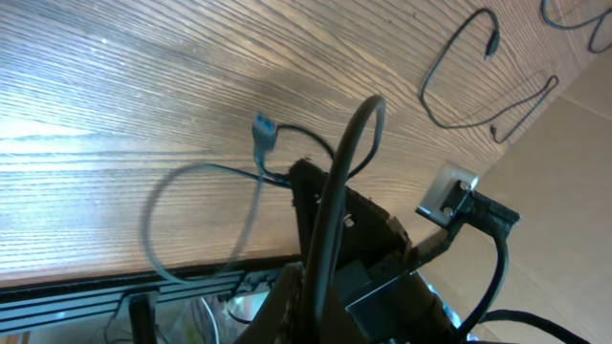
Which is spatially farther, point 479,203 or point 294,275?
point 479,203

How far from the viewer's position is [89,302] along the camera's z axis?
1.205 feet

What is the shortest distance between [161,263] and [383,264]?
0.338 metres

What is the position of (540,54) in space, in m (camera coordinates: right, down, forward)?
(0.434, -0.218, 0.571)

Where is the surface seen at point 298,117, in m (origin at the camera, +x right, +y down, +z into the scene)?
(-0.010, -0.066, 0.371)

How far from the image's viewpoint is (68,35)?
213 mm

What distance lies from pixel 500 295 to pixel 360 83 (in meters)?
0.748

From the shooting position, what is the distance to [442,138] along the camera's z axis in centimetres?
58.7

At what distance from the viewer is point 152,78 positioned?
259mm

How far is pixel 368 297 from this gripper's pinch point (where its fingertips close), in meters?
0.122

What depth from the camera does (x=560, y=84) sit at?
0.710 metres

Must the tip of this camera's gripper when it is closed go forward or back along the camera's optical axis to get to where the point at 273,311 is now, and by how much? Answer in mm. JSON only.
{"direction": "back", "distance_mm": 29}

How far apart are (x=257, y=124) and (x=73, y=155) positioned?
0.566 feet

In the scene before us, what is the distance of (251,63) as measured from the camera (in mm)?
295

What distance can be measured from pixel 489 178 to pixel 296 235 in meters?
0.608

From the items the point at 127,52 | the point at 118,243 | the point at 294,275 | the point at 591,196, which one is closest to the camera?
the point at 294,275

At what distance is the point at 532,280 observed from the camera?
0.759m

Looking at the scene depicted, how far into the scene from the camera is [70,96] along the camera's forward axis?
9.34 inches

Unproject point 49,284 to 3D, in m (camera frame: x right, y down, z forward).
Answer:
(-0.289, 0.125, 0.345)

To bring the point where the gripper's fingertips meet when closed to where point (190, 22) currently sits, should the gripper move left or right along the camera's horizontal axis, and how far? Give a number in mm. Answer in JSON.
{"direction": "left", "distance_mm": 92}

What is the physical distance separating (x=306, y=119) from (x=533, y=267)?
73.9 centimetres

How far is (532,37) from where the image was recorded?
1.699ft

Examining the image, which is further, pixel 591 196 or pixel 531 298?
pixel 531 298

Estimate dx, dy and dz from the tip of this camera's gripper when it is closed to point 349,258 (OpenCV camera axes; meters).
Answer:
(0.029, 0.024, 0.113)

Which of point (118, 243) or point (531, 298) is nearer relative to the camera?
point (118, 243)

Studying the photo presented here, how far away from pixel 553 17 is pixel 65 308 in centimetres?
81.4

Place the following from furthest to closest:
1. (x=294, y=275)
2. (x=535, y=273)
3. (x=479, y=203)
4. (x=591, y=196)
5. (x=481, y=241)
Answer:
(x=481, y=241), (x=535, y=273), (x=591, y=196), (x=479, y=203), (x=294, y=275)
